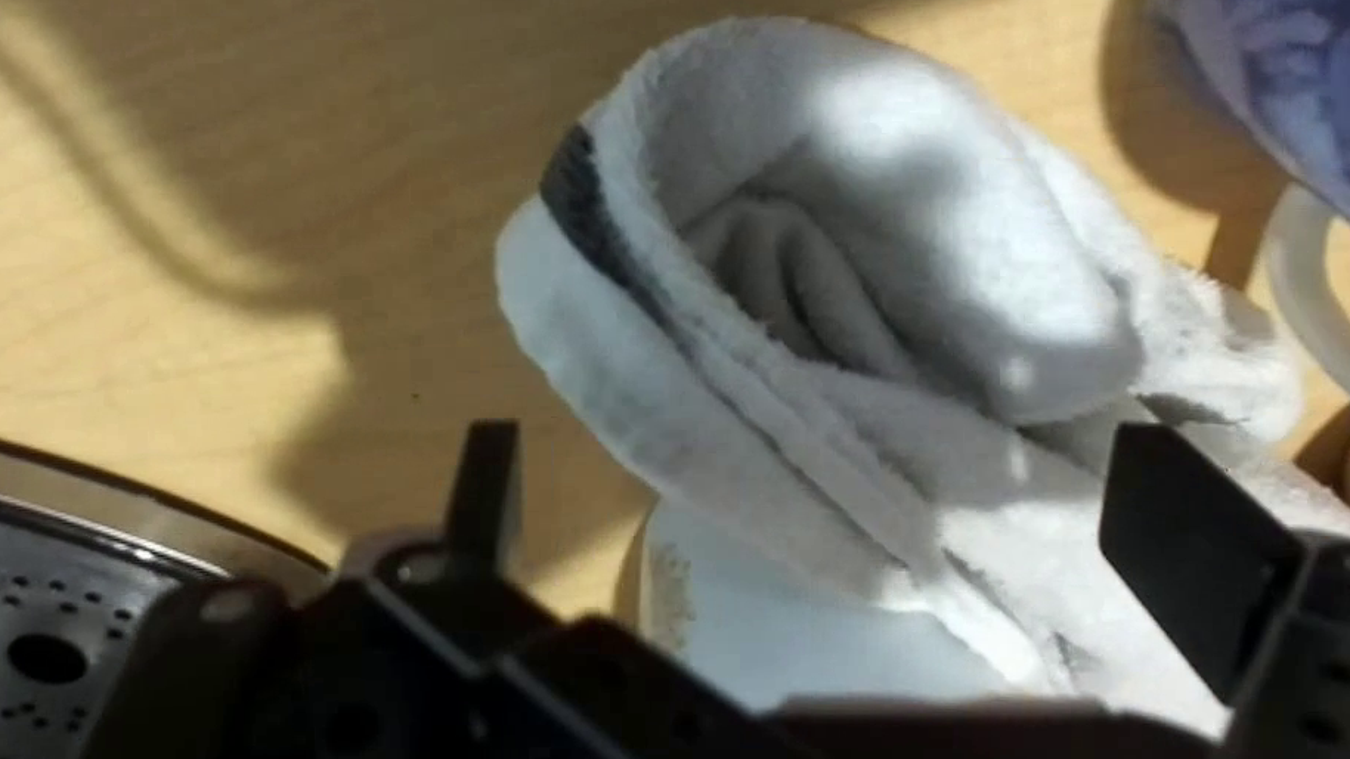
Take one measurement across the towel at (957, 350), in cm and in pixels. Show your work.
True span ≈ 9.1 cm
Opposite edges: (792, 571), (1089, 174)
Span in pixels = sqrt((1089 - 792)^2 + (571 - 174)^2) = 496 px
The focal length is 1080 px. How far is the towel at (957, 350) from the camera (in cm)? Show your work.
Depth = focal length * true span / span in pixels = 1080 * 9.1 / 496 = 19.8 cm
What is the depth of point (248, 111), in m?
0.215
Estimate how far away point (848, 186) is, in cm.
18.7
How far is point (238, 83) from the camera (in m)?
0.212
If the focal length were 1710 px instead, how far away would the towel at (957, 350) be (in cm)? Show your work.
Depth = focal length * true span / span in pixels = 1710 * 9.1 / 496 = 31.4 cm
